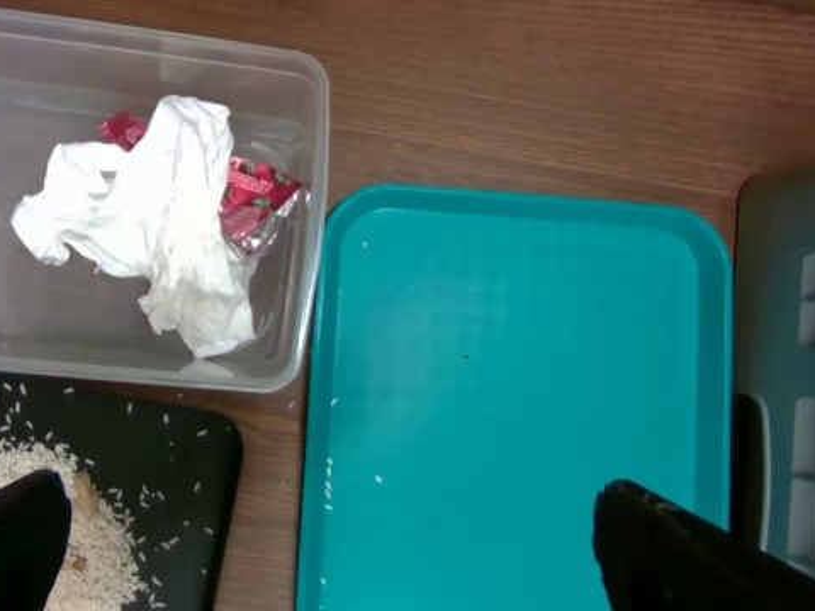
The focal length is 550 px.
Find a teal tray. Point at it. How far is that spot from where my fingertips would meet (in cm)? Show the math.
Where the fingertips would meet: at (328, 502), depth: about 9.5 cm
Teal tray: at (520, 372), depth: about 39.9 cm
Forward = object depth - fingertip depth = 39.9 - 9.5 = 30.4 cm
Right of the fingertips: about 13.6 cm
Down from the fingertips: about 1.4 cm
Straight-line distance = sqrt(forward^2 + right^2 + down^2) = sqrt(30.4^2 + 13.6^2 + 1.4^2) = 33.3 cm
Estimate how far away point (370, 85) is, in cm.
40.8
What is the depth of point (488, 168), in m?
0.41
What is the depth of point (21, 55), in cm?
33.5
